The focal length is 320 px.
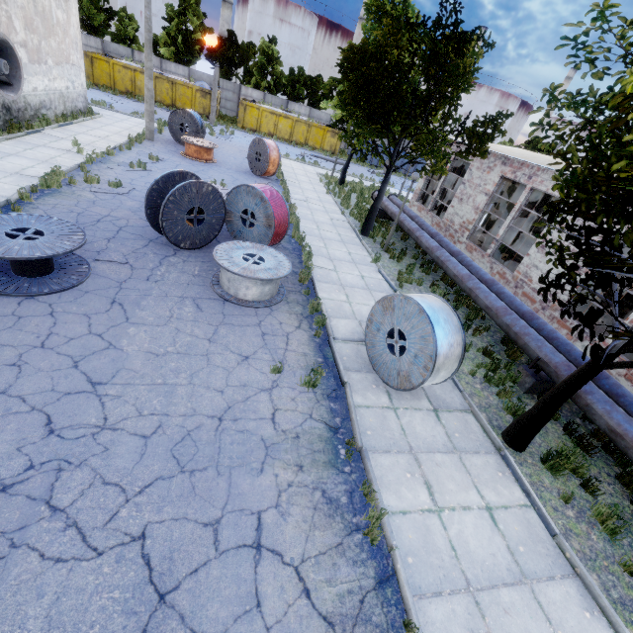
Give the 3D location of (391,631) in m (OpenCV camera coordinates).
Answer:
(0.88, 3.69, 3.71)

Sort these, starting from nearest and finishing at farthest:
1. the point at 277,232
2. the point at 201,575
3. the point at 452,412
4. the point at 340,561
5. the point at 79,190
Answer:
1. the point at 201,575
2. the point at 340,561
3. the point at 452,412
4. the point at 277,232
5. the point at 79,190

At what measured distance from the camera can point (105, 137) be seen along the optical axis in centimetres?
1717

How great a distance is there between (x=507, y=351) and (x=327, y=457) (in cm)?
726

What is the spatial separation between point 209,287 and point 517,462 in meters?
8.09

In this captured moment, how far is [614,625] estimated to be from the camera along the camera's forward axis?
437 centimetres

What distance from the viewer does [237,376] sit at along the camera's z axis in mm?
6199

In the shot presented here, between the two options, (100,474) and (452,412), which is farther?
(452,412)

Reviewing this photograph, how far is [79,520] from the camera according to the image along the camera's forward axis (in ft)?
12.3

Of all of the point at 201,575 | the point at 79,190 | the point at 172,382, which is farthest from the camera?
the point at 79,190

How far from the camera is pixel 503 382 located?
27.3 ft

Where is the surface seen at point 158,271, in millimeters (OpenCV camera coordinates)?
(-4163, -1187, 8352)

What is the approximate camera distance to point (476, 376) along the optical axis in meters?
8.44

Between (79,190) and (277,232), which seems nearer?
(277,232)

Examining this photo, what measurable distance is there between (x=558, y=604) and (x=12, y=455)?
7.67 meters

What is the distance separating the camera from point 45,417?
4586 mm

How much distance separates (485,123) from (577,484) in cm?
1290

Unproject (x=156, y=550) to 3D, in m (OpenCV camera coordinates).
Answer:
(-1.88, 2.75, 3.72)

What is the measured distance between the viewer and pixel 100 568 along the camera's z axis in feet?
11.4

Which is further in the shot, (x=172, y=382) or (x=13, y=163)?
(x=13, y=163)

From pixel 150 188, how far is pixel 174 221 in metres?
1.04

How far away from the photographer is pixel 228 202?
10422 millimetres

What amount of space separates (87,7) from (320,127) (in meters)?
27.1
